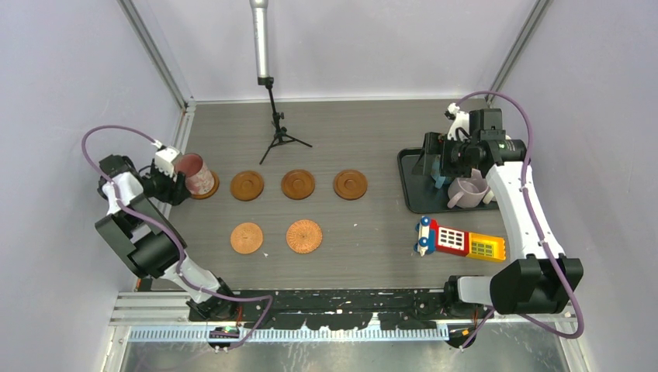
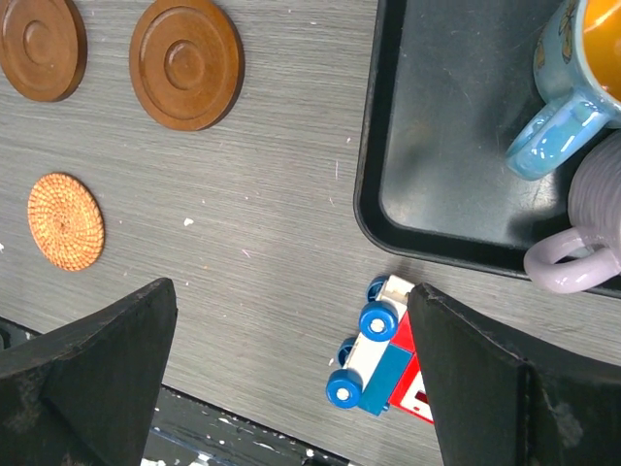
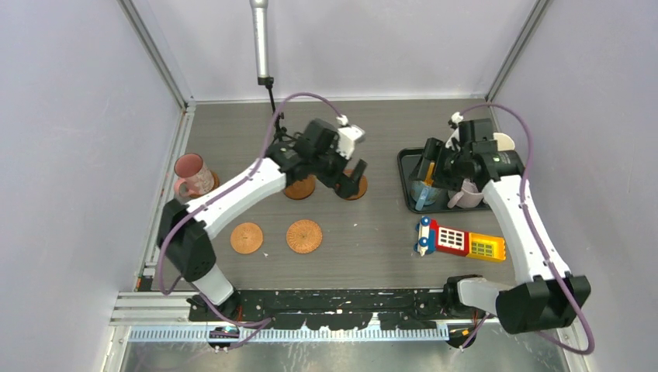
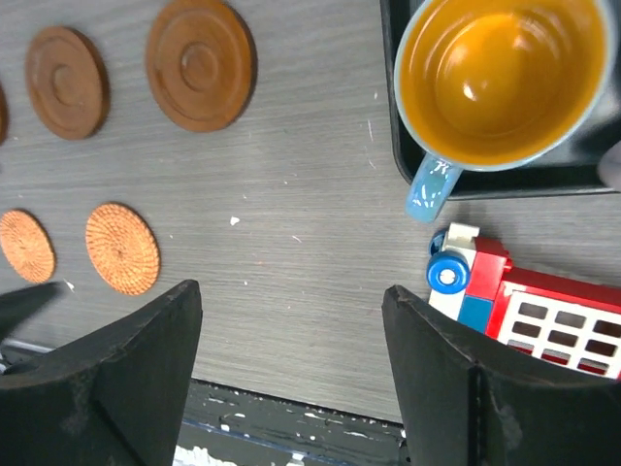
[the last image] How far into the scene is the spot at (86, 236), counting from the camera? 47.9 centimeters
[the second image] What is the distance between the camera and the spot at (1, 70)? 43.2 centimeters
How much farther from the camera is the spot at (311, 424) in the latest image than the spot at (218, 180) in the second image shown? 5.7 centimeters
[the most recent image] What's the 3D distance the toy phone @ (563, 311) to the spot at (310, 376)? 23.7 centimeters
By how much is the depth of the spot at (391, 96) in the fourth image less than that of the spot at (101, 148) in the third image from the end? 12.3 centimeters
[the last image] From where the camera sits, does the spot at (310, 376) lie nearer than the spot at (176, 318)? no
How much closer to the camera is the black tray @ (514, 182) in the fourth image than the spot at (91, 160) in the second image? 13.8 centimeters
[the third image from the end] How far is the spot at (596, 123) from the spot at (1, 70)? 52.8 centimeters
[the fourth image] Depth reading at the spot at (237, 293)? 42.1 centimeters
